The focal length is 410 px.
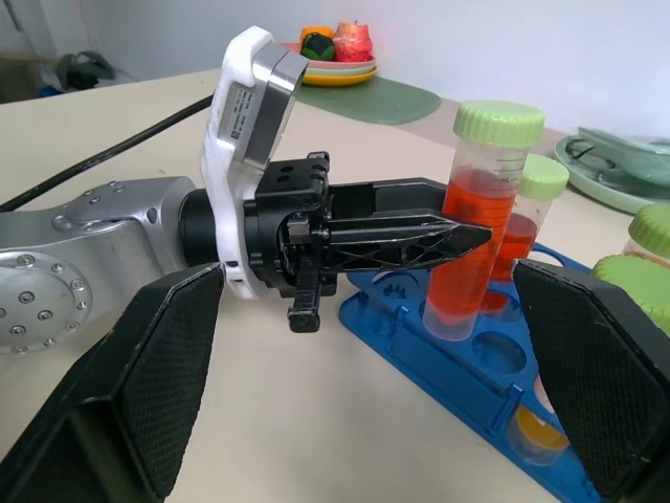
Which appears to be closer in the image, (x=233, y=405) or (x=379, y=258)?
(x=379, y=258)

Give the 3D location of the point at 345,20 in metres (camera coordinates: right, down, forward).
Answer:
(0.039, -0.448, 0.789)

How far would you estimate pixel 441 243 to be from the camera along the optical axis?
0.171 meters

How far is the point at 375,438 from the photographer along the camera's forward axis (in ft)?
0.715

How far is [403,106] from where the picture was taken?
0.662 metres

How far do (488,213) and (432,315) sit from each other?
67 mm

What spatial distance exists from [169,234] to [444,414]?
0.575 feet

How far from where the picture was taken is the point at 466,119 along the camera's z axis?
16.2 cm

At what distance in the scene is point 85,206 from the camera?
18.4 cm

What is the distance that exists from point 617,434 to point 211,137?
14.8cm

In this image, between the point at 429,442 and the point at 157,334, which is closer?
the point at 157,334

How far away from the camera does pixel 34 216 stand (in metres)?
0.184

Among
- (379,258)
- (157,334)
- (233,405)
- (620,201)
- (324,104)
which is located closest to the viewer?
(157,334)

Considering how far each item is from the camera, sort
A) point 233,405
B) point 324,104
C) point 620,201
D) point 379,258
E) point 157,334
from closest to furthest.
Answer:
point 157,334
point 379,258
point 233,405
point 620,201
point 324,104

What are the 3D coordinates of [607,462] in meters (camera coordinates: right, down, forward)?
(0.046, 0.034, 0.067)

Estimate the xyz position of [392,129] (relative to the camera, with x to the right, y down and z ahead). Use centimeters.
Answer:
(9.2, -17.2, 57.5)

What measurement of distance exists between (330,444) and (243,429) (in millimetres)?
46

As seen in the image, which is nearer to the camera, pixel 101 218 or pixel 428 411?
pixel 101 218

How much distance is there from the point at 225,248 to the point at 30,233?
0.082 metres

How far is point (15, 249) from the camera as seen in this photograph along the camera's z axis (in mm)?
162

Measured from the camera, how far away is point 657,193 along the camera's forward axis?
438 millimetres

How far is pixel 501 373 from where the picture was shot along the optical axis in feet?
0.682

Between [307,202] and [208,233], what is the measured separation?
50 millimetres
